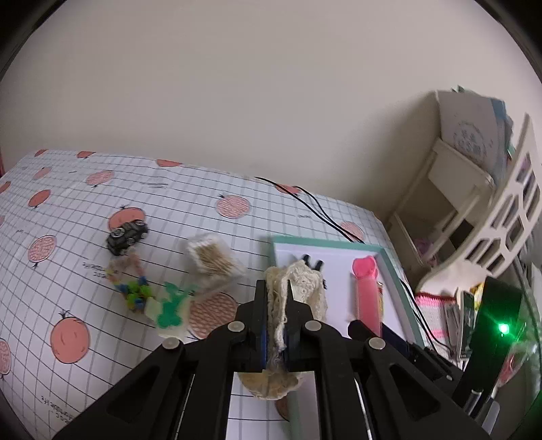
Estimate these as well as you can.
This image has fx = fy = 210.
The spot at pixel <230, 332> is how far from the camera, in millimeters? The camera is 74 mm from the spot at pixel <230, 332>.
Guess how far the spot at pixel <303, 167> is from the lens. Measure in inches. Roughly 18.9 in.
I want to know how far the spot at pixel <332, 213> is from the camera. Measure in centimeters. About 44.8 cm from the camera.
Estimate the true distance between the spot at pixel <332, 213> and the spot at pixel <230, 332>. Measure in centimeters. roughly 41.3 cm
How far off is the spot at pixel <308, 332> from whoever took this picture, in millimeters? I'd say 75 mm.
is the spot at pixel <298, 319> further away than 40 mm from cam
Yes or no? Yes
